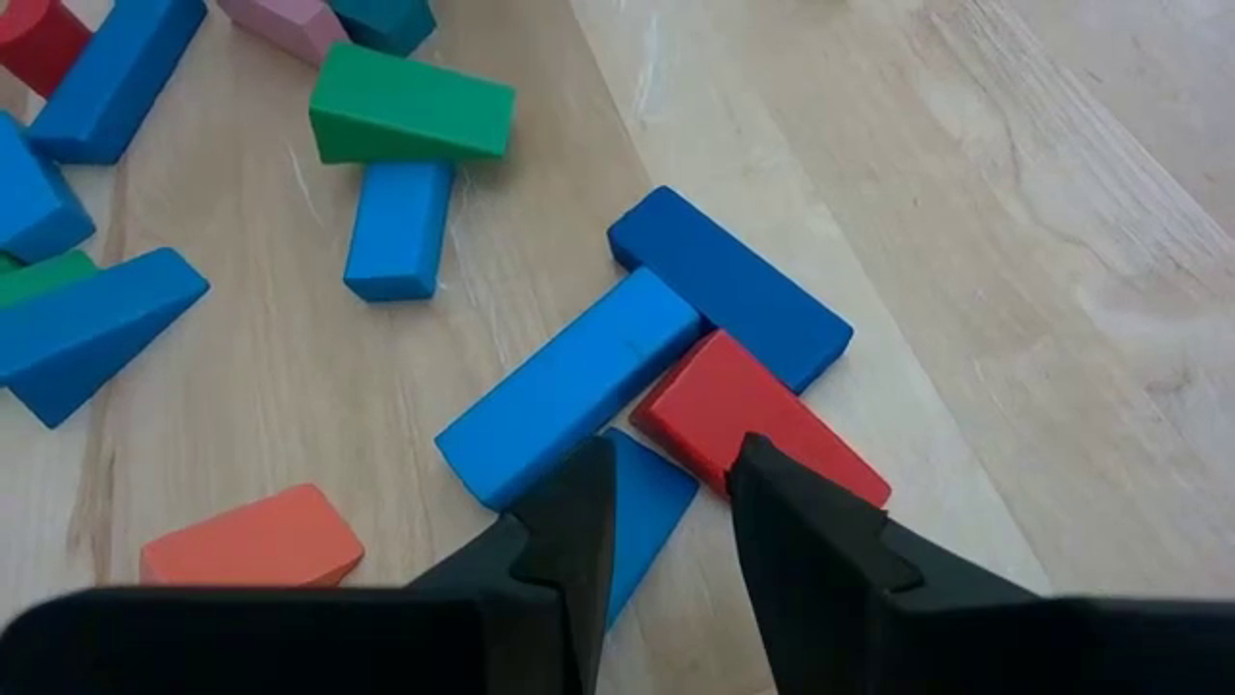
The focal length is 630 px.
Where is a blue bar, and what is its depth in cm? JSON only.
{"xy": [564, 394], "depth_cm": 16.4}
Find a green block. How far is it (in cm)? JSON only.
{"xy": [400, 109], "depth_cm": 19.5}
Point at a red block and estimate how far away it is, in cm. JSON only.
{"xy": [718, 398], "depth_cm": 15.1}
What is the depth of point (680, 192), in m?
0.204
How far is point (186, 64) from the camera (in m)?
0.267
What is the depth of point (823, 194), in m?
0.196
